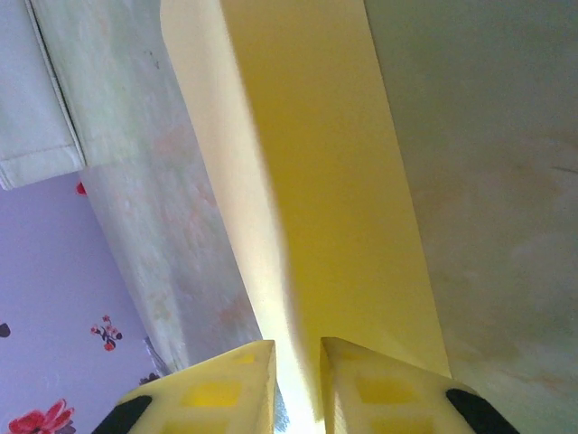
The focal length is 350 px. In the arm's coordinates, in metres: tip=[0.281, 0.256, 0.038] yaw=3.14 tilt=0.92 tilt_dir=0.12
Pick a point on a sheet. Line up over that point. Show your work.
Sheet: pixel (316, 181)
Going straight down, the gripper lands at: (310, 347)
Gap right in the picture ≈ -0.009 m
Gap up in the picture ≈ 0.043 m
Picture right, in the arm's axes = (cos(yaw), sin(yaw)) = (cos(3.14), sin(3.14)) = (-1.000, 0.002)
Picture up, in the arm's axes = (-sin(yaw), cos(yaw)) = (-0.002, -1.000)
Move = gap right · picture right + gap up · picture up = -0.009 · (-1.000, 0.002) + 0.043 · (-0.002, -1.000) = (0.009, -0.043) m
Target = tip + move = (0.281, 0.256) + (0.009, -0.043) = (0.290, 0.213) m
Distance to move = √(0.009² + (-0.043)²) = 0.044 m
Lined up before the move (within 0.02 m)? 0.044 ≥ 0.02, so no
